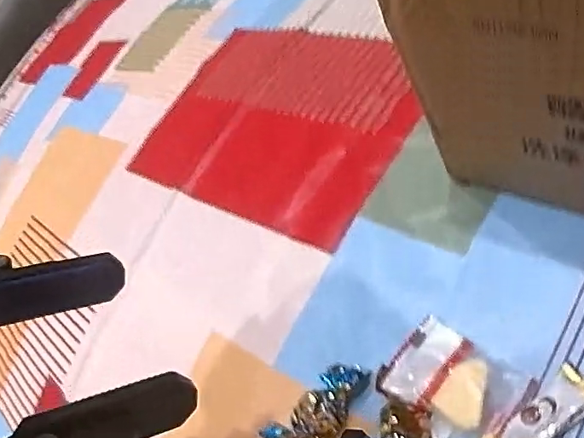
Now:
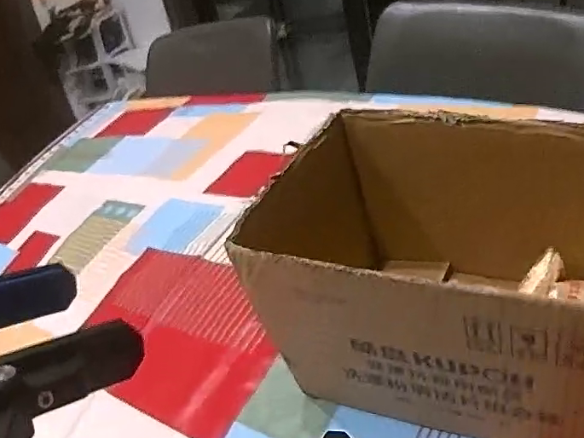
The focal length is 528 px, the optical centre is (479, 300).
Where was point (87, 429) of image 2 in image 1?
[164, 243]
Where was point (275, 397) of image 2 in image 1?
[413, 183]
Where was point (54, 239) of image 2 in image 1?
[123, 44]
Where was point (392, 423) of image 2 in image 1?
[571, 216]
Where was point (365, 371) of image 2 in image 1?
[557, 143]
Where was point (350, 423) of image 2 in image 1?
[515, 216]
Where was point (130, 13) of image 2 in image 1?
out of view
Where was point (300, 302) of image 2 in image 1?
[482, 39]
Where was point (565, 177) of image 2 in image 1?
out of view
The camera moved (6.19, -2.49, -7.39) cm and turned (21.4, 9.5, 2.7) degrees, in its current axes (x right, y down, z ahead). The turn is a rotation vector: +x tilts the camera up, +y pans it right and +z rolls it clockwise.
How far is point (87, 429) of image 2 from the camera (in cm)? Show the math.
Same point in image 1: (164, 243)
Lens distortion: too large to triangulate
Depth by eye ≈ 35.1 cm
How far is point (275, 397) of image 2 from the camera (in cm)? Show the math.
Same point in image 1: (413, 183)
Lens distortion: too large to triangulate
Depth by eye ≈ 37.0 cm
